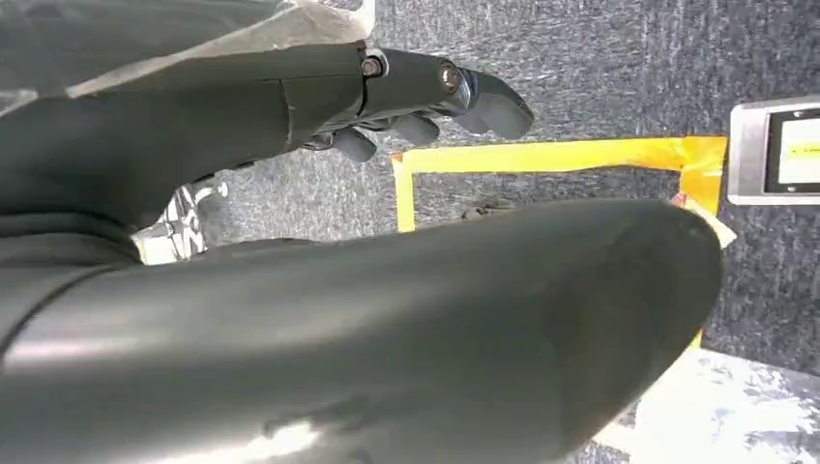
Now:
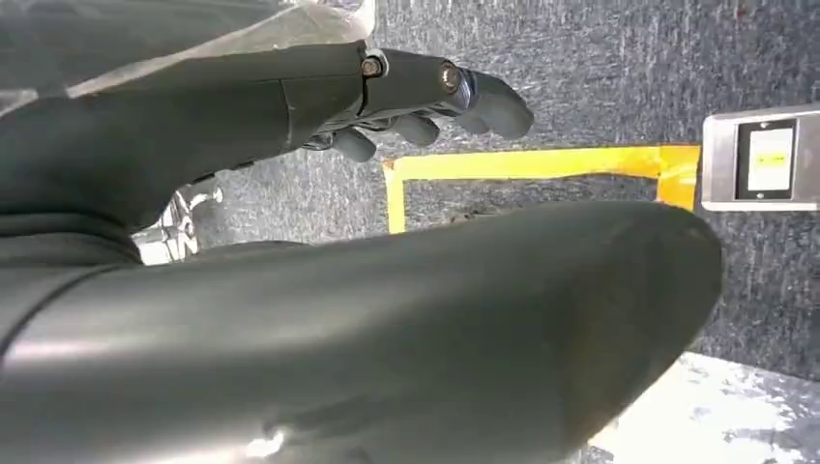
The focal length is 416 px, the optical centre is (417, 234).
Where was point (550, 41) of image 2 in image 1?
[567, 27]
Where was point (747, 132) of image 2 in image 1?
[779, 122]
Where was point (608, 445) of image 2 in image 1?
[624, 445]
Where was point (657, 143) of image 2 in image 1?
[680, 134]
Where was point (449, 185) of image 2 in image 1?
[459, 178]
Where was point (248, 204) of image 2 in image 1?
[253, 198]
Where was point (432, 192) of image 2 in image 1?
[442, 186]
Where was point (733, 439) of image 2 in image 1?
[757, 441]
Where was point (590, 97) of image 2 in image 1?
[609, 86]
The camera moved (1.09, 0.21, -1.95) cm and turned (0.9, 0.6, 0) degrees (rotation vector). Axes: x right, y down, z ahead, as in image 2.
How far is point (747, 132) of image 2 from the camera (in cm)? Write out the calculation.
Same point in image 1: (779, 122)
Lens distortion: small
Without the rotation = (779, 122) rotated by (-0.9, -0.6, 0) degrees = (770, 130)
Disparity in x = 770 - 747 = 23 px
Pixels from centre = 770 - 417 = 353 px
Depth = (focal length · move right - pixels from centre · move ahead) / disparity = (416 · 1.09 - 353 · (-1.95)) / 23 = (453.44 - (-688.35)) / 23 = 1141.79 / 23 = 49.6 cm
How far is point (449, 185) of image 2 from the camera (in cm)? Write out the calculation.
Same point in image 1: (459, 178)
Lens distortion: small
Without the rotation = (459, 178) rotated by (-0.9, -0.6, 0) degrees = (455, 185)
Disparity in x = 455 - 449 = 6 px, too small to triangulate
Depth by eye ≈ 78.4 cm
